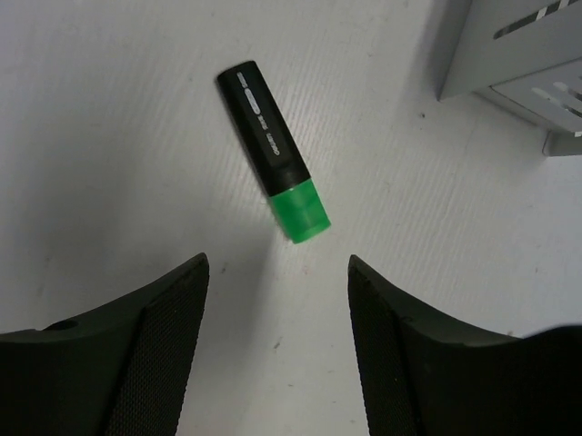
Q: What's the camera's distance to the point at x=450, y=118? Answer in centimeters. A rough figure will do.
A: Roughly 24 cm from the viewpoint.
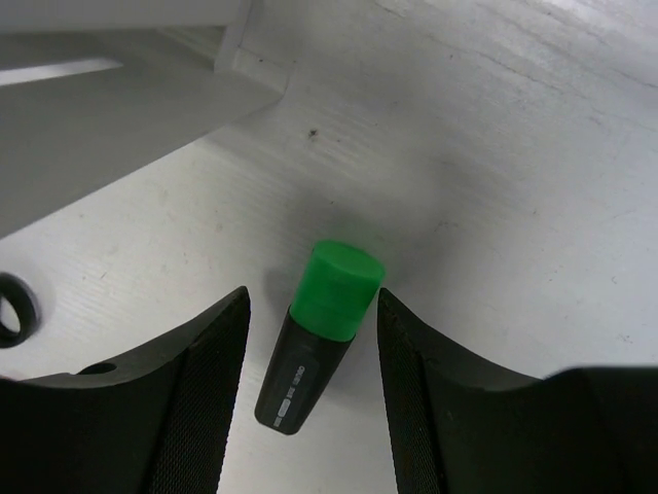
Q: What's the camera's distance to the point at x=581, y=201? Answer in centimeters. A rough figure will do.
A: Roughly 12 cm from the viewpoint.
